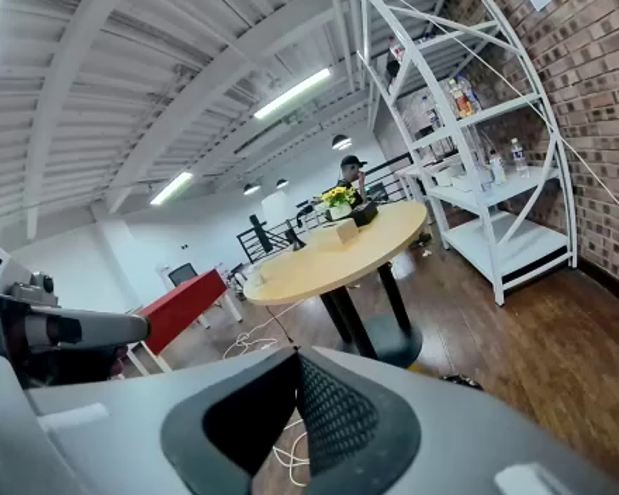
The depth of point (x=358, y=80) is 3.26 meters.
In camera coordinates, point (x=161, y=138) has a depth of 2.28 meters.
Point (x=280, y=123) appears at a camera distance of 3.97 meters.
Looking through the camera, point (x=180, y=93) is about 1.98 meters away.
In camera coordinates, point (x=265, y=180) has a depth of 5.27 meters.
The depth of point (x=367, y=287) is 1.93 meters.
The real-world distance between point (x=358, y=80) and point (x=280, y=123) is approximately 1.71 meters.
